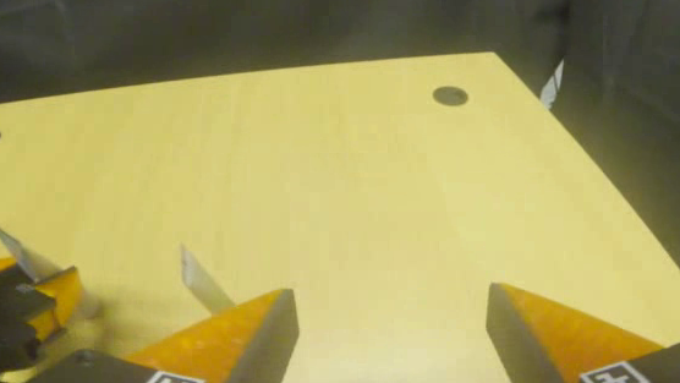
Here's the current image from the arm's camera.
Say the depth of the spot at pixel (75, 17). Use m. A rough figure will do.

0.64

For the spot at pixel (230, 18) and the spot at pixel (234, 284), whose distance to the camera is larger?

spot at pixel (230, 18)

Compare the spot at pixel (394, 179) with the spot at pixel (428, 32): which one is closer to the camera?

spot at pixel (394, 179)

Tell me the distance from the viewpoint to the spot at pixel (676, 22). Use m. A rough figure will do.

0.43

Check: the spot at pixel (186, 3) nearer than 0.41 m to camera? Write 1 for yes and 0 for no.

0

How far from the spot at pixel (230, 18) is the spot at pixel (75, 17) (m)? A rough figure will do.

0.38

